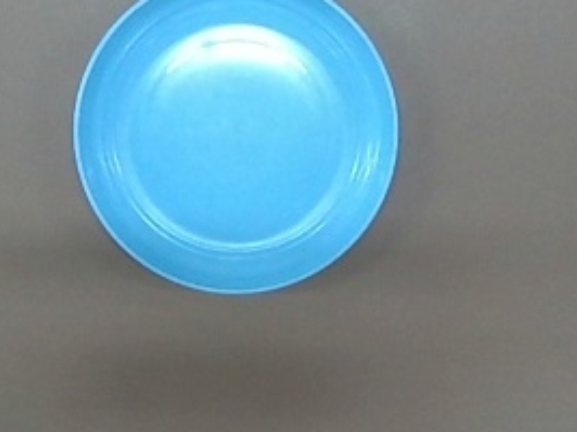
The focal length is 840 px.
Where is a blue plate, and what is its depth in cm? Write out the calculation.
Position in the image: (236, 104)
Opposite edges: (74, 131), (396, 131)
Apparent span = 396 − 74 = 322 px
Actual span ≈ 19.5 cm
Depth = focal length × actual span / apparent span = 840 × 19.5 / 322 = 50.9 cm
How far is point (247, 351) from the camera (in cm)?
55.6
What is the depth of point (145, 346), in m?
0.56
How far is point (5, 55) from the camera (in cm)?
51.9
